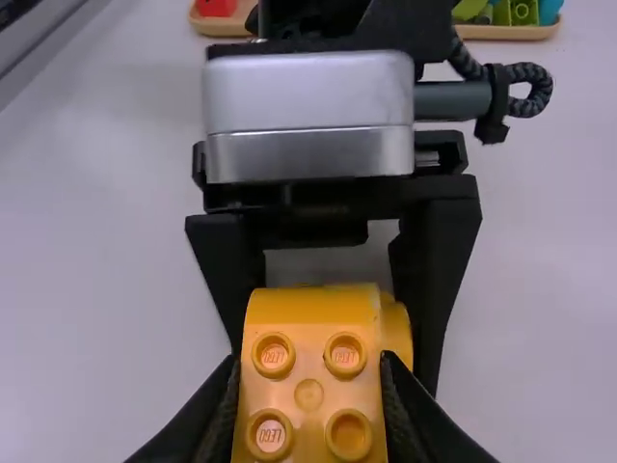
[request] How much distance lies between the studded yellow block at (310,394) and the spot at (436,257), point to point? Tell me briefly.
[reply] Best guess: 6.9 centimetres.
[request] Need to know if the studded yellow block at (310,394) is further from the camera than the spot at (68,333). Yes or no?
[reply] no
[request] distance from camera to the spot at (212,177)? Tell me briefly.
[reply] Somewhere near 10.1 centimetres.
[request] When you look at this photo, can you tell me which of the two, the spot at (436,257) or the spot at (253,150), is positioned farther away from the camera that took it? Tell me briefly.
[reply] The spot at (436,257) is further.
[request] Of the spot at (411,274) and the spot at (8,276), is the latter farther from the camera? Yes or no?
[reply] yes
